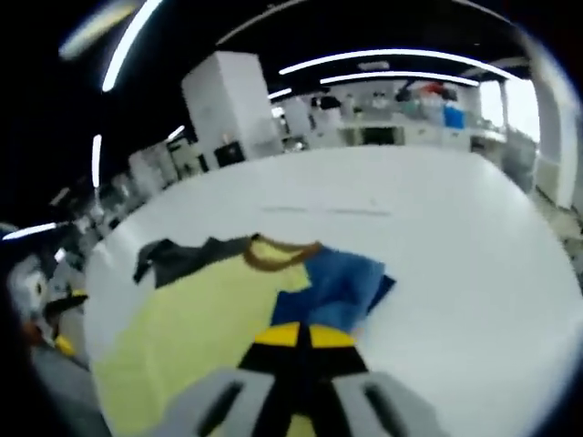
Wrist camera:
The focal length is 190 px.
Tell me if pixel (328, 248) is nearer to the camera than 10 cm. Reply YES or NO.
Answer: NO
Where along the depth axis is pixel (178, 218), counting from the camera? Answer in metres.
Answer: 0.605 m
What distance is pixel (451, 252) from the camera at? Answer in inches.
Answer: 8.1 in
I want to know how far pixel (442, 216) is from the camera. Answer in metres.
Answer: 0.271 m
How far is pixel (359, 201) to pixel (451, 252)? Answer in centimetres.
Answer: 21.2 cm
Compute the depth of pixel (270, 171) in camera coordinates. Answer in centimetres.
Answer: 75.5 cm
